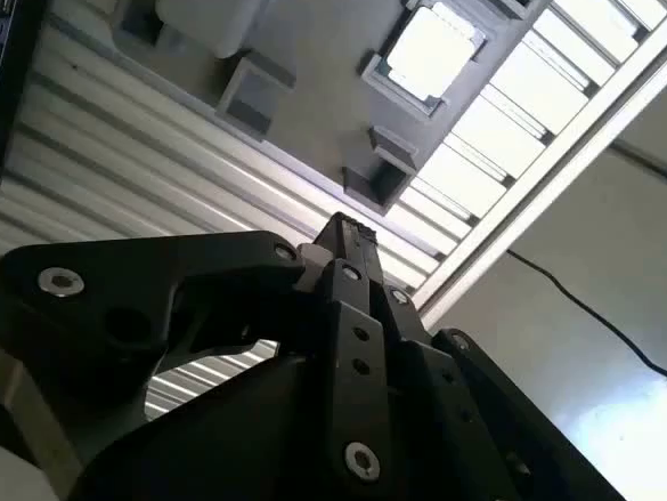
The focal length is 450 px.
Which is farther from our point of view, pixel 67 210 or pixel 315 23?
pixel 67 210

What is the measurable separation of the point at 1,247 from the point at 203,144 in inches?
7.73

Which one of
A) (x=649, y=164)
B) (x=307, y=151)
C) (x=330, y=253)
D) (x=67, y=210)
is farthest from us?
(x=649, y=164)

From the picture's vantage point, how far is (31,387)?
0.07 m

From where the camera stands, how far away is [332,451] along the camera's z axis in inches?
2.43

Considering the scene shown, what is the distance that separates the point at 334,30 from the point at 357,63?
2.4 cm

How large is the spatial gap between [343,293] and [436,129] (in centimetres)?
23.9

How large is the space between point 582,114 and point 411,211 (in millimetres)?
137

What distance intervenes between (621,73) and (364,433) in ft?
1.10

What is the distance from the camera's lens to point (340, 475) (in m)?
0.06

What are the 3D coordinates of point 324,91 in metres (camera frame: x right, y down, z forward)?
(-0.006, -0.105, 0.300)

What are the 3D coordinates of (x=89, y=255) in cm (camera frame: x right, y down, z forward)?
(-4.3, 0.1, 7.8)

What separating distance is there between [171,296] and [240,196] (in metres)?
0.27

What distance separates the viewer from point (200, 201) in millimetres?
347

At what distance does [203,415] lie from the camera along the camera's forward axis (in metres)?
0.07

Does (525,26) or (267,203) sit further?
(267,203)

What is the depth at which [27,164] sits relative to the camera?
329 mm

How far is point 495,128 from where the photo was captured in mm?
320

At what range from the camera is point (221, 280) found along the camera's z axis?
93 millimetres

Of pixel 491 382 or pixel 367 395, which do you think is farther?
pixel 491 382

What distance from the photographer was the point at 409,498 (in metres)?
0.07

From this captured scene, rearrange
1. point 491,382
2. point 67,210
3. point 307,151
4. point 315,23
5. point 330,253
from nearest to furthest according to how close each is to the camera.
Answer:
1. point 491,382
2. point 330,253
3. point 315,23
4. point 307,151
5. point 67,210

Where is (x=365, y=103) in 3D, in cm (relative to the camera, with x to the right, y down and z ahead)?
(2.1, -9.9, 30.4)
